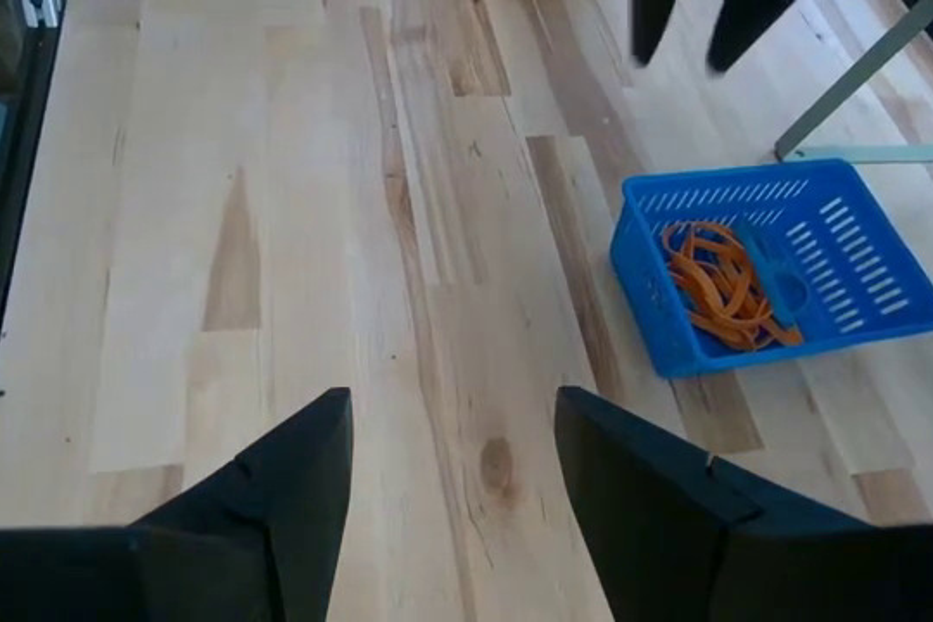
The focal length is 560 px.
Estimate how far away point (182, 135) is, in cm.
36.1
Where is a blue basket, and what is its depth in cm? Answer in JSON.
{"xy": [806, 206], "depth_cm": 35.2}
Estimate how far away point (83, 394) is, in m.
0.281
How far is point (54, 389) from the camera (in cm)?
28.1
